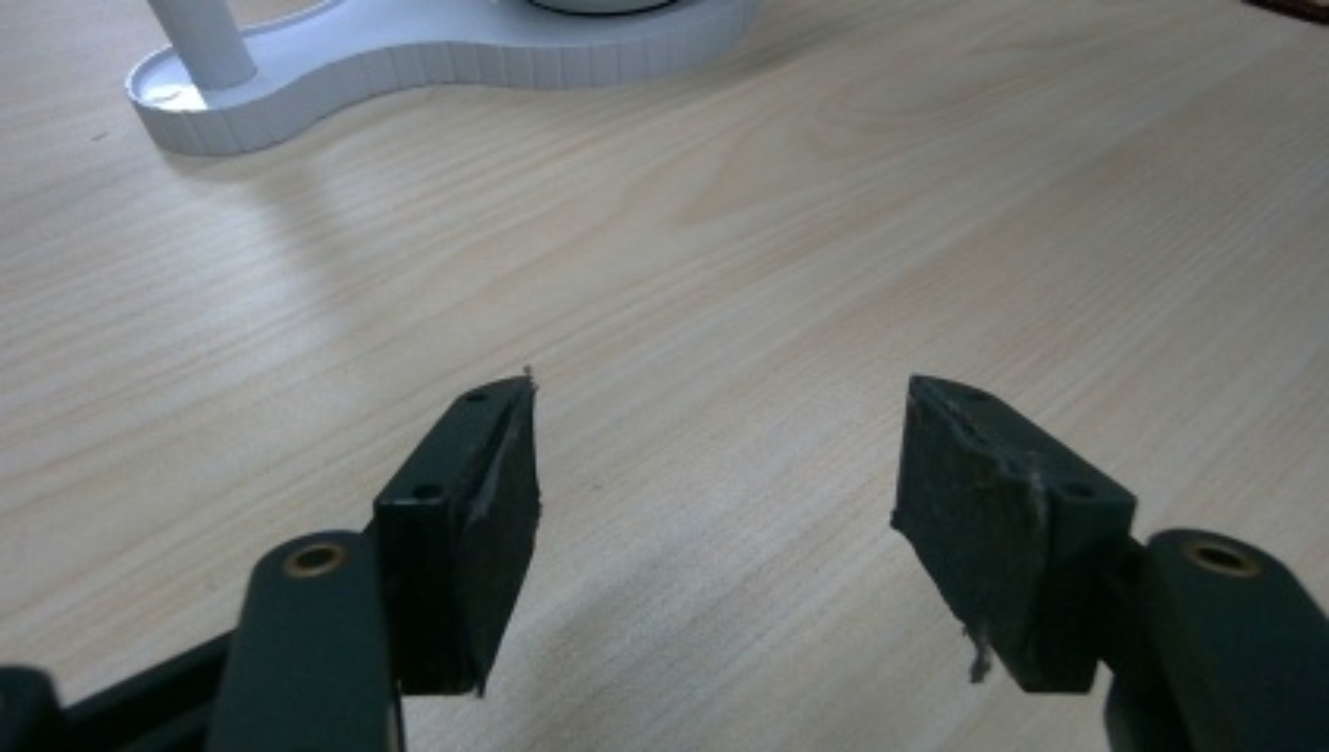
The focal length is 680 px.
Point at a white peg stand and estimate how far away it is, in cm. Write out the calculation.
Location: (349, 51)
Edges: (130, 78), (653, 78)
Size in the image = 653 - 130 = 523 px
Actual size: about 17.5 cm
Depth = focal length * actual size / size in the image = 680 * 17.5 / 523 = 22.8 cm
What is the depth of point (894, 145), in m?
0.227
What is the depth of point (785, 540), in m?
0.136
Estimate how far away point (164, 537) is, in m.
0.134
